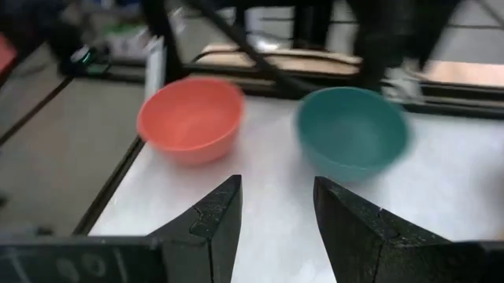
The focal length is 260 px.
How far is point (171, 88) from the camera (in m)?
0.418
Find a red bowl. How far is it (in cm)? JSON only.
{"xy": [189, 118], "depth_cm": 43.5}
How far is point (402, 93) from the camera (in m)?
0.459
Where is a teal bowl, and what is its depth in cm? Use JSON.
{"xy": [351, 129], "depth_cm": 39.9}
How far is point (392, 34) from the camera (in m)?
0.367
